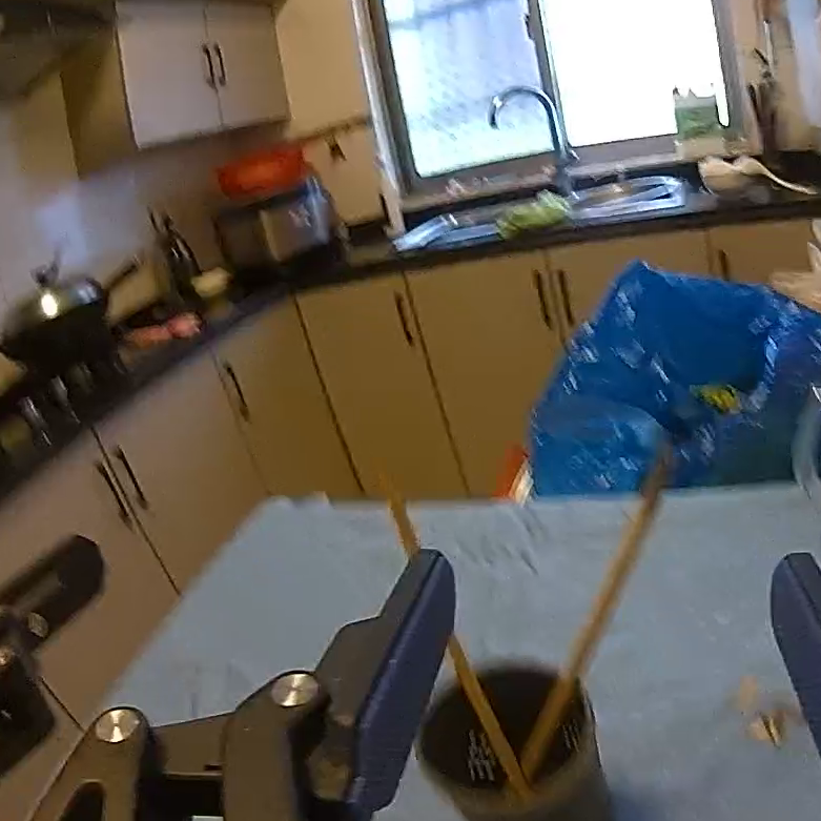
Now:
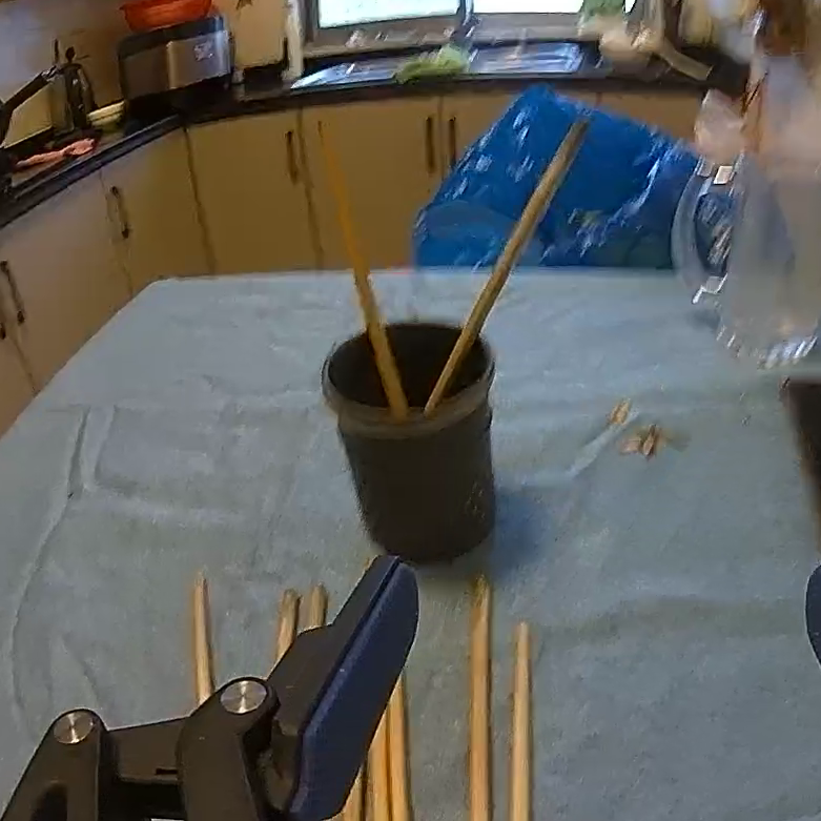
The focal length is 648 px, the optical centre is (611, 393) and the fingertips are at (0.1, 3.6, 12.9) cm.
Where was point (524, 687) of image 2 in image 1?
out of view
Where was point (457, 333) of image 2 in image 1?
[556, 676]
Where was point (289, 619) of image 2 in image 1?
out of view
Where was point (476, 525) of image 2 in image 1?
out of view
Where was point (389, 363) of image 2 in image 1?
[486, 709]
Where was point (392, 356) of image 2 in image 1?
[489, 704]
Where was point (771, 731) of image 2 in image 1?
out of view
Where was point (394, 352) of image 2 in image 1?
[490, 701]
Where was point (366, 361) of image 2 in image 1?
[460, 720]
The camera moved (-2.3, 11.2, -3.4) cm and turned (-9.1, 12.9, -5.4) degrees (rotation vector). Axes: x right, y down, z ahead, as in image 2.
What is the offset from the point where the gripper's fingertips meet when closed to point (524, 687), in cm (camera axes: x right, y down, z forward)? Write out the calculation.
Same point in image 1: out of view, so can't triangulate
Depth by eye ≈ 26.2 cm
Right of the camera ≈ -3.8 cm
Down from the camera ≈ 12.9 cm
From the fingertips = (right, down, depth) − fingertips = (-3.8, 12.9, 26.2) − (0.1, 3.6, 12.9) = (-3.9, 9.3, 13.3) cm
Would closing now pinch that exact spot? no
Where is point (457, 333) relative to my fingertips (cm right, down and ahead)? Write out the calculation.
Same point in image 1: (556, 676)
Lens distortion: too large to triangulate
Depth by eye ≈ 31.4 cm
Right of the camera ≈ -7.6 cm
Down from the camera ≈ -3.0 cm
From the fingertips = (right, down, depth) − fingertips = (-7.6, -3.0, 31.4) − (0.1, 3.6, 12.9) = (-7.7, -6.6, 18.5) cm
Would closing now pinch that exact spot? no
